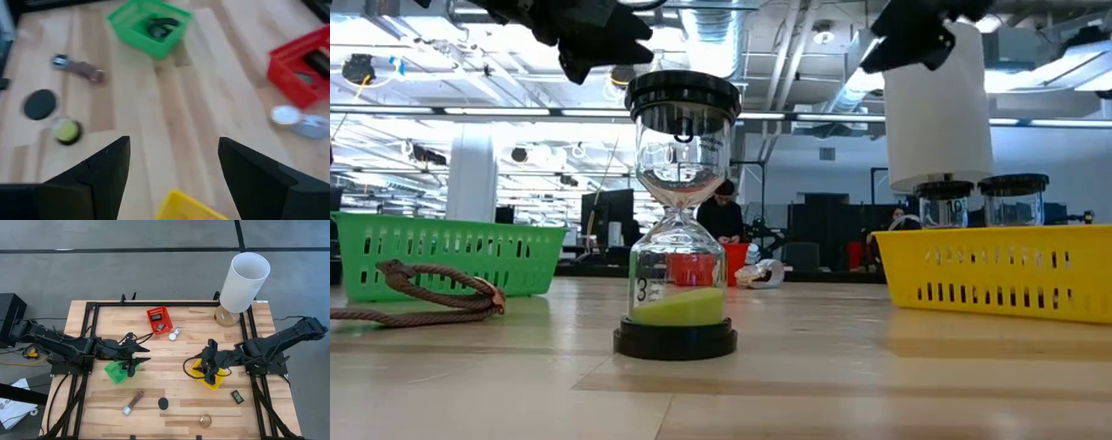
> How much farther forward along the approach axis is the dark clip near <159, 24> than the fingertips (m)? Number only.
0.377
> you need to point at the dark clip near <159, 24> - up or down in your camera picture?
up
